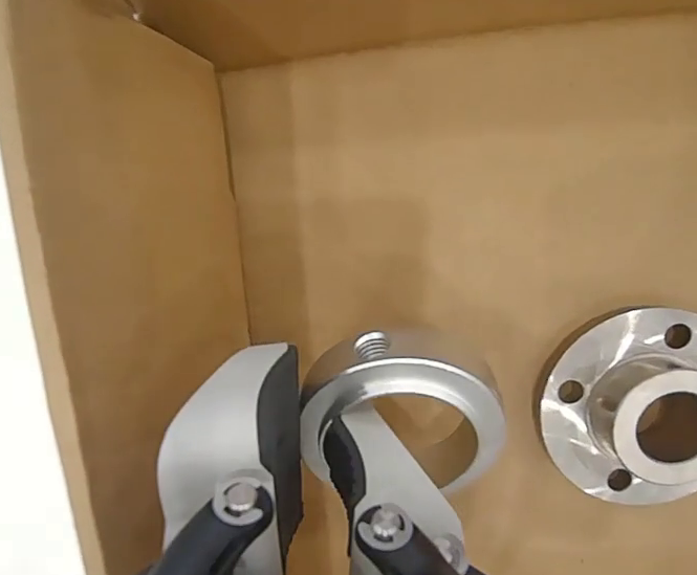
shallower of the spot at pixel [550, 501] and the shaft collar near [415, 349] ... The shaft collar near [415, 349]
